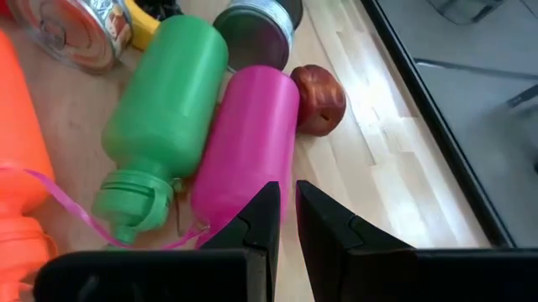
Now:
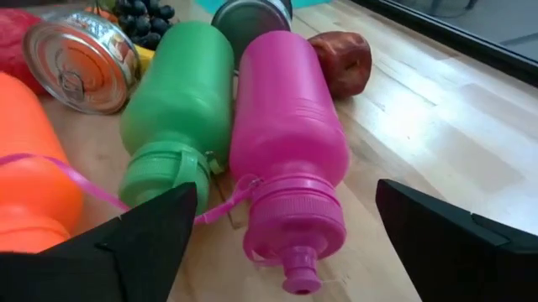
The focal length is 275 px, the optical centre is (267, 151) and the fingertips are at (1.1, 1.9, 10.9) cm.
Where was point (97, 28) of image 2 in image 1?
[97, 1]
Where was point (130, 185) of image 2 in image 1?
[106, 211]
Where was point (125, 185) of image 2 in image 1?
[101, 208]
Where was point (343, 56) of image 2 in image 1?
[320, 108]
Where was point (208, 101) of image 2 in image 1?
[187, 131]
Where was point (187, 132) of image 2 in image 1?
[161, 161]
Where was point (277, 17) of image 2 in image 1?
[280, 37]
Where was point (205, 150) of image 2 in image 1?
[173, 176]
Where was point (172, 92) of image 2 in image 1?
[157, 124]
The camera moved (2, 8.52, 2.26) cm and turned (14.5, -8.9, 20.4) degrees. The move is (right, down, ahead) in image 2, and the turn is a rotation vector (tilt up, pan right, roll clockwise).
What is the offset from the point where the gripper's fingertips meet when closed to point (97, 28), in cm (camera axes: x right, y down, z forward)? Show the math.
Match in image 1: (97, 1)
Lens distortion: small
Corrected for the turn = (97, 1) rotated by (-14.5, 8.9, -20.4) degrees = (137, 139)
Parallax in y = 139 - 28 = 111 px
Pixels from centre = 139 - 151 = -12 px
Depth = (focal length * move down - pixels from centre * move ahead) / parallax = (275 * 8.52 - (-12) * 2.26) / 111 = (2343 - (-27.12)) / 111 = 2370.12 / 111 = 21.4 cm
Right of the camera ≈ -13.5 cm
Down from the camera ≈ -9.7 cm
Offset = (right, down, depth) - fingertips = (-13.5, -9.7, 21.4) - (1.1, 1.9, 10.9) = (-14.6, -11.6, 10.5) cm
Between the fingers? no
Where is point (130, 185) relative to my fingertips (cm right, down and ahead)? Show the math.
Match in image 1: (106, 211)
Lens distortion: small
Corrected for the turn = (106, 211) rotated by (-14.5, 8.9, -20.4) degrees = (188, 331)
Parallax in y = 331 - 185 = 146 px
Pixels from centre = 331 - 151 = 180 px
Depth = (focal length * move down - pixels from centre * move ahead) / parallax = (275 * 8.52 - 180 * 2.26) / 146 = (2343 - 406.8) / 146 = 1936.2 / 146 = 13.3 cm
Right of the camera = (x - centre x) * depth / focal length = (130 - 267) * 13.3 / 275 = -6.6 cm
Down from the camera = (y - centre y) * depth / focal length = (185 - 151) * 13.3 / 275 = 1.6 cm
Offset = (right, down, depth) - fingertips = (-6.6, 1.6, 13.3) - (1.1, 1.9, 10.9) = (-7.7, -0.3, 2.4) cm
Between the fingers? no
